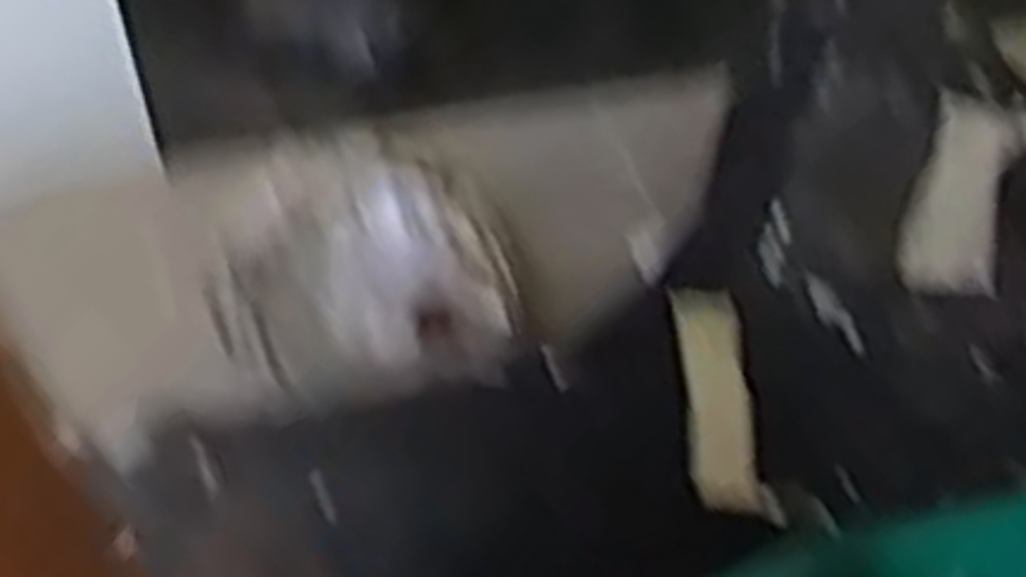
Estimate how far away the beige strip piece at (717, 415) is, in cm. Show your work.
Opposite edges: (703, 291), (729, 511)
True size ≈ 9.7 cm
Apparent size = sqrt((729 - 703)^2 + (511 - 291)^2) = 222 px
Focal length ≈ 1660 px
Depth = focal length * true size / apparent size = 1660 * 9.7 / 222 = 72.5 cm
